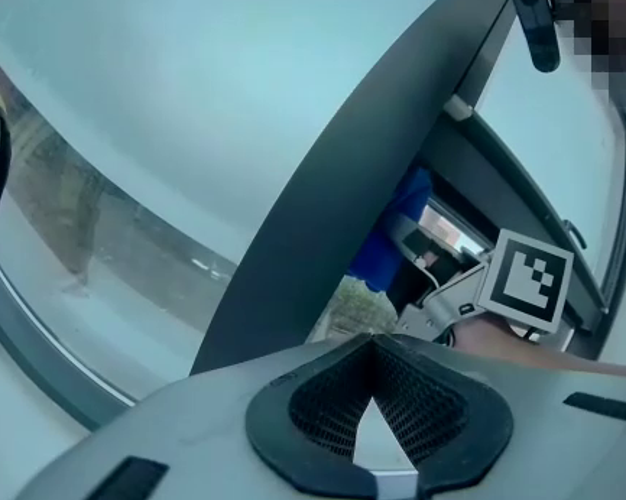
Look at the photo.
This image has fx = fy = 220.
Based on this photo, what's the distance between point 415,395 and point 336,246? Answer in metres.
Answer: 0.124
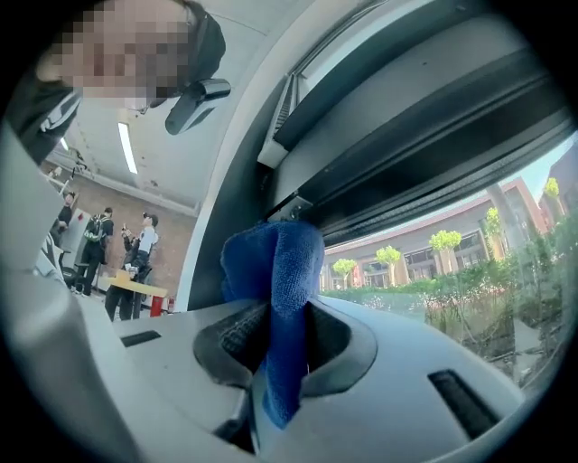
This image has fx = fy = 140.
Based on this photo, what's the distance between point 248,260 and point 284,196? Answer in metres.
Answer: 0.060
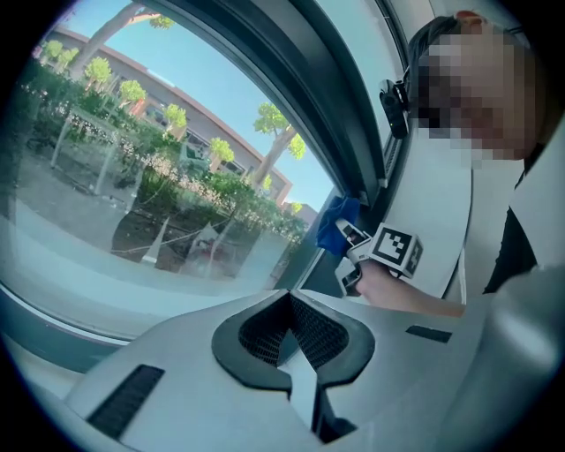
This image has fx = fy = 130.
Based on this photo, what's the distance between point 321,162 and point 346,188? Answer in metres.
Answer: 0.116
